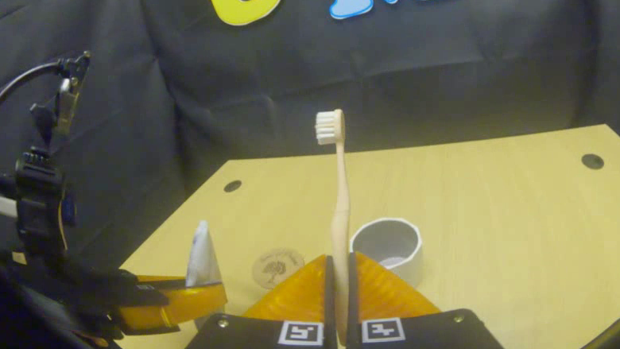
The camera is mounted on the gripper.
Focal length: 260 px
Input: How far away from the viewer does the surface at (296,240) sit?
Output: Roughly 16.8 in.
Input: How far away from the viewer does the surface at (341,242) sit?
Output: Roughly 6.0 in.
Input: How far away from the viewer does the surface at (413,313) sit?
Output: Roughly 3.2 in.
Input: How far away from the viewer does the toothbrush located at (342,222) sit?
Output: Roughly 6.4 in.
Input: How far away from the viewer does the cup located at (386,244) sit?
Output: Roughly 11.9 in.
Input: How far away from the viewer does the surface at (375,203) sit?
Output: Roughly 17.6 in.
